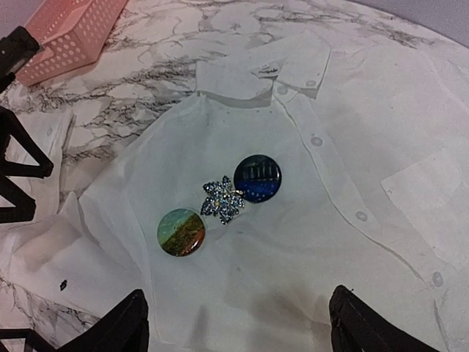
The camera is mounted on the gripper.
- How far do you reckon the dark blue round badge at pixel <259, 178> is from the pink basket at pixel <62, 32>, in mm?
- 339 mm.
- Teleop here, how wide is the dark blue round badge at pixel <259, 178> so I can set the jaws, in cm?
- 4 cm.
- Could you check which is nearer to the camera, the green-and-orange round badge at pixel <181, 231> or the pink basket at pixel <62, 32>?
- The green-and-orange round badge.
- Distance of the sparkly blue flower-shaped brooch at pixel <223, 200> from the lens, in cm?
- 23 cm.
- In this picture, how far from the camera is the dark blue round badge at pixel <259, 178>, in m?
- 0.23 m.
